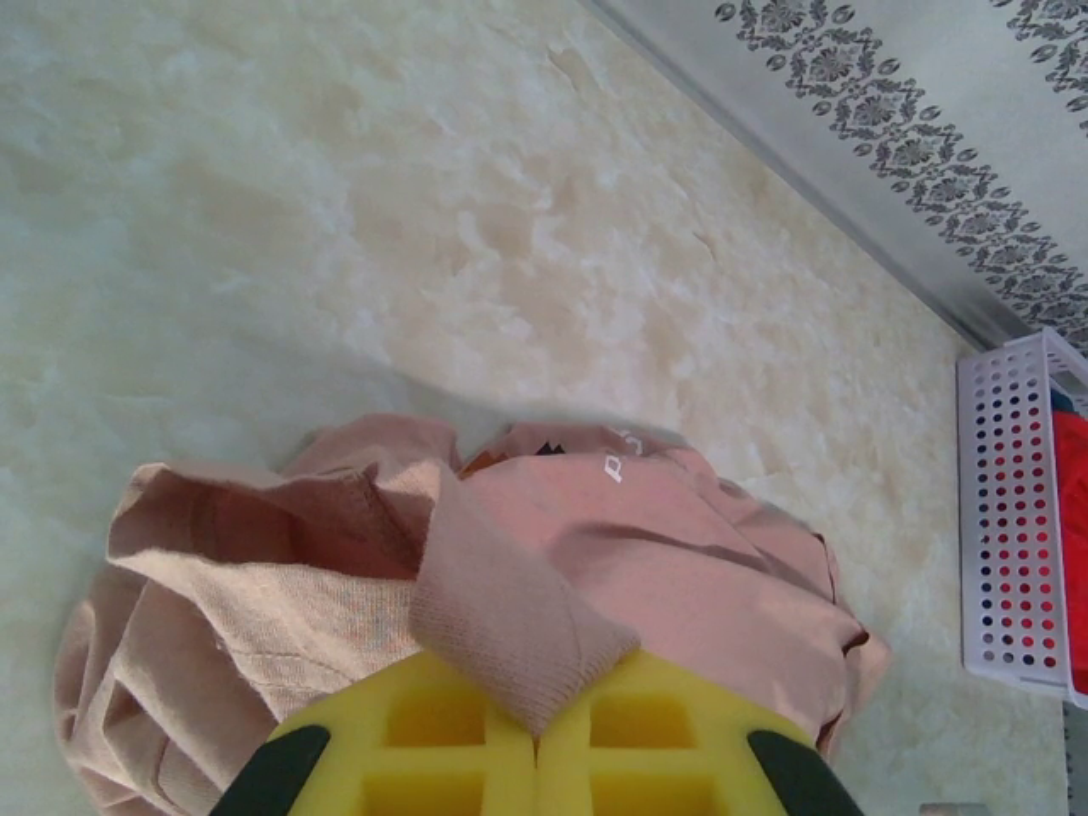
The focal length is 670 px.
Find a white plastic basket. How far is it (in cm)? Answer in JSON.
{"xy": [1010, 526], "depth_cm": 59.2}
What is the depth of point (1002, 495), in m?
0.607
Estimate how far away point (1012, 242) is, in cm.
63.1
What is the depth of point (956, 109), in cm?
51.9
